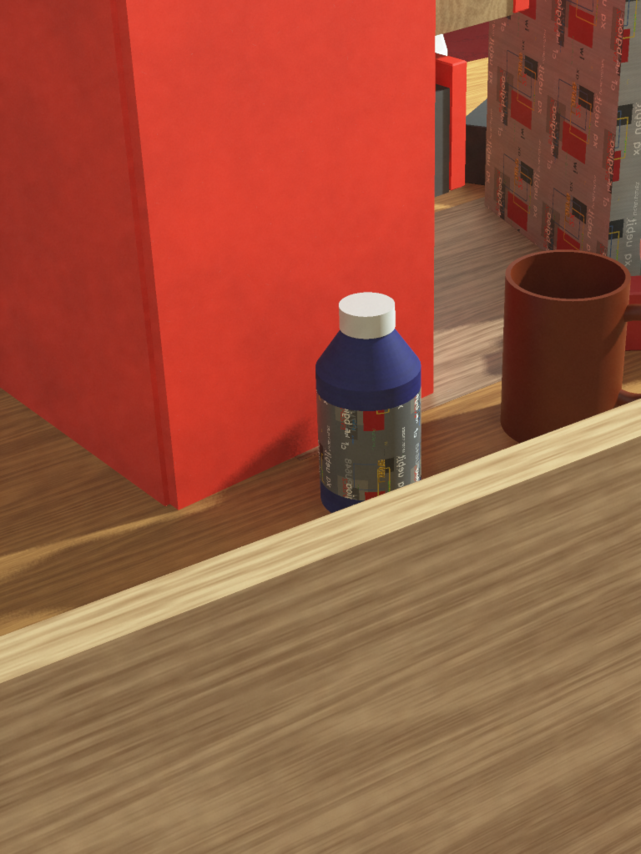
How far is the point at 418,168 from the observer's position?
83.5 centimetres

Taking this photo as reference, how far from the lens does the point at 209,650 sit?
0.438 metres

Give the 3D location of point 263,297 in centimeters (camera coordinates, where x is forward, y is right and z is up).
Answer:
(79.4, -3.2, 7.2)

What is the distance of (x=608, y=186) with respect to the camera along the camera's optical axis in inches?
39.14

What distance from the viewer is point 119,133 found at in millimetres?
709

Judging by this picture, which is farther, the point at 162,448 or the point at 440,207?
the point at 440,207

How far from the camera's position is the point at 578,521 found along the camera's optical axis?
0.506 metres

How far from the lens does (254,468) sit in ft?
2.757

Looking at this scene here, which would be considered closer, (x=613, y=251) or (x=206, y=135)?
(x=206, y=135)

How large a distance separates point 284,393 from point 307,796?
0.373 m

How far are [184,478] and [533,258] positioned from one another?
24.9 centimetres

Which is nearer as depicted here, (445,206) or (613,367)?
(613,367)

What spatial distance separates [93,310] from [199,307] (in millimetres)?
71

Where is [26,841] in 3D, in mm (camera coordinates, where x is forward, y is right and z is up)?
(431, -89, -126)

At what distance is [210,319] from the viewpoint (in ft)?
2.544

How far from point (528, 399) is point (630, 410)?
0.326 meters

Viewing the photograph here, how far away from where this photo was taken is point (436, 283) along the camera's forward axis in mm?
1066

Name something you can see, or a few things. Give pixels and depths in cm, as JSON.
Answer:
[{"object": "bottle", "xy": [367, 405], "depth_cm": 75.7}]
